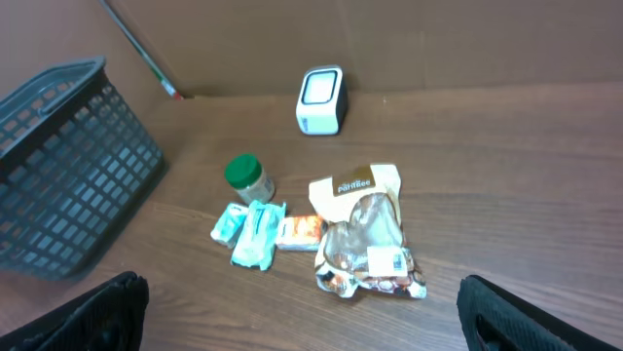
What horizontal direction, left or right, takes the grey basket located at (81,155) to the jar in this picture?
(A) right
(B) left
(A)
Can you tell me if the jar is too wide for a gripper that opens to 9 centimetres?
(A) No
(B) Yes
(A)
